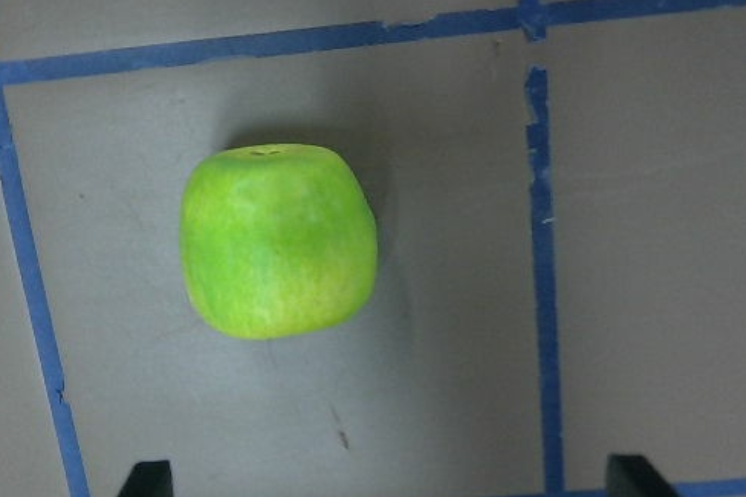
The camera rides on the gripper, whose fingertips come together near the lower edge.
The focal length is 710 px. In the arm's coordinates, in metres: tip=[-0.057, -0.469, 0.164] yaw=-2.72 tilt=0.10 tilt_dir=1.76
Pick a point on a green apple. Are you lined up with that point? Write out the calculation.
Green apple: at (275, 217)
Spot straight below the gripper: (370, 306)
Gap right in the picture ≈ -0.033 m
Gap up in the picture ≈ 0.038 m
Picture right, in the arm's axes = (cos(yaw), sin(yaw)) = (cos(-2.72), sin(-2.72)) = (-0.912, -0.409)
Picture up, in the arm's axes = (-sin(yaw), cos(yaw)) = (0.409, -0.912)
Move = gap right · picture right + gap up · picture up = -0.033 · (-0.912, -0.409) + 0.038 · (0.409, -0.912) = (0.046, -0.021) m
New position = tip + move = (-0.057, -0.469) + (0.046, -0.021) = (-0.011, -0.490) m
Length of the move = √(0.046² + (-0.021)²) = 0.051 m
Lined up (within 0.02 m)? 0.051 ≥ 0.02, so no
